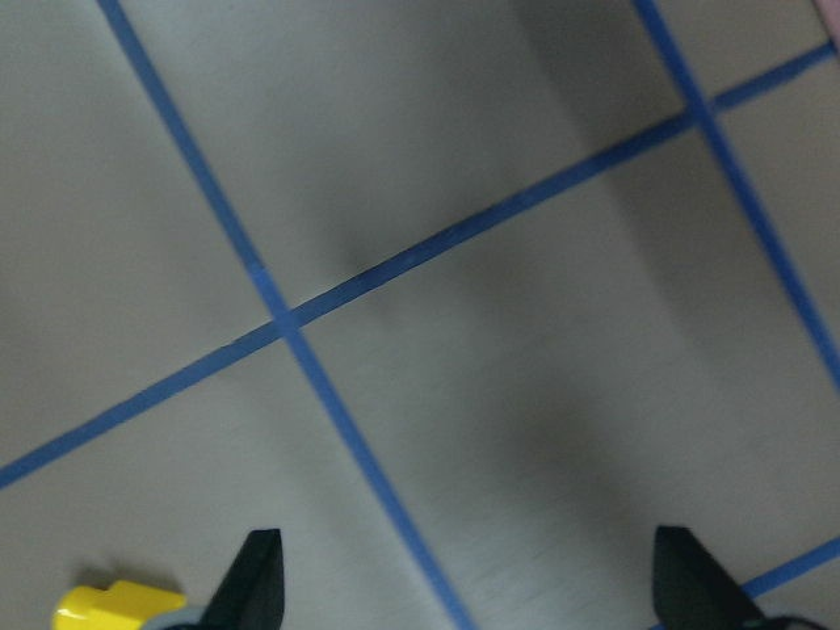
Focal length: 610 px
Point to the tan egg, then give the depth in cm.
This photo doesn't show any tan egg.
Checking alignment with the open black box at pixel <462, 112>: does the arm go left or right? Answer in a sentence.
I can't find the open black box in this picture.
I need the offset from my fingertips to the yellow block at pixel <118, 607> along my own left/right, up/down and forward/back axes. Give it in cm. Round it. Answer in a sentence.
For the tool tip to get to the yellow block at pixel <118, 607>, move it 17 cm left, 10 cm down and 14 cm forward.
